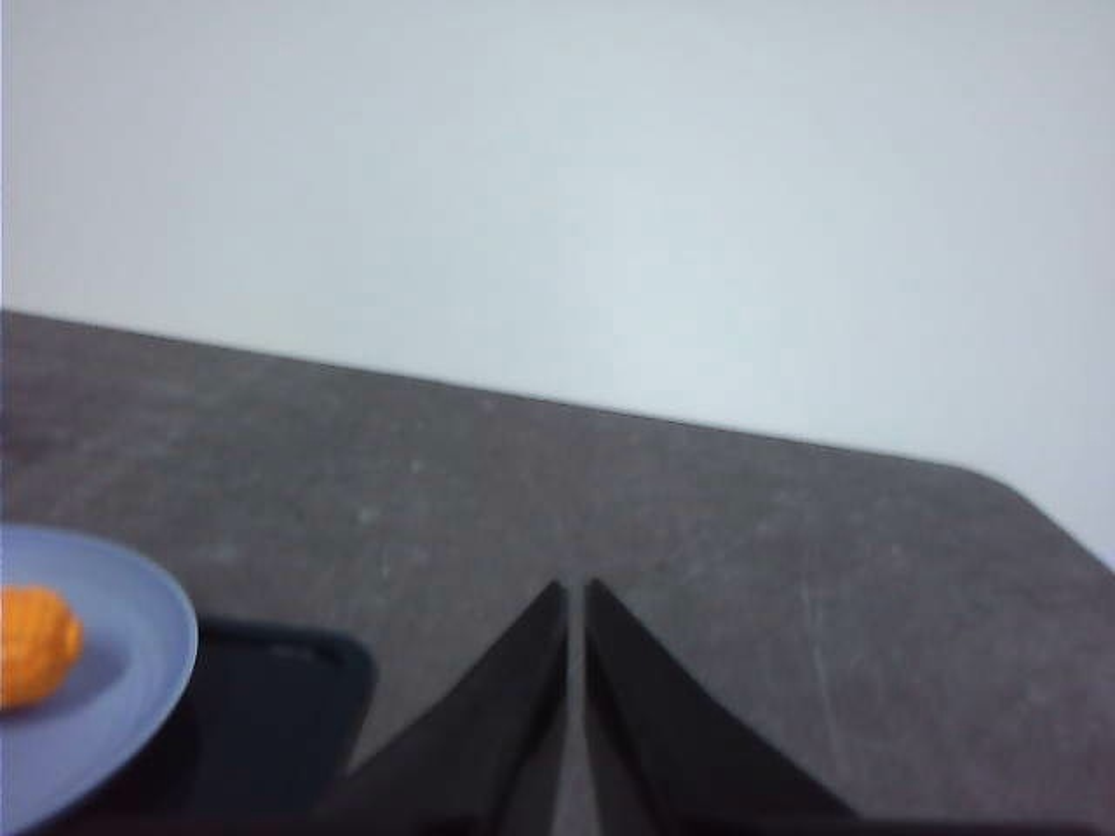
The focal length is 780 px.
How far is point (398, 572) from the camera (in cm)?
44.7
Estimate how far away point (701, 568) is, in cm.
51.5
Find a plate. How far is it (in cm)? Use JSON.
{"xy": [63, 744], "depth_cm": 29.1}
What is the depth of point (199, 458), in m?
0.528
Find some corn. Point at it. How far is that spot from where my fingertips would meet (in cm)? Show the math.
Where the fingertips would meet: pixel (577, 604), depth: about 12.3 cm
Corn: pixel (40, 627), depth: about 28.8 cm
Ahead = object depth - fingertip depth = 28.8 - 12.3 = 16.5 cm
Right of the fingertips: about -19.5 cm
Down from the fingertips: about 4.8 cm
Straight-line distance = sqrt(ahead^2 + right^2 + down^2) = sqrt(16.5^2 + (-19.5)^2 + 4.8^2) = 26.0 cm
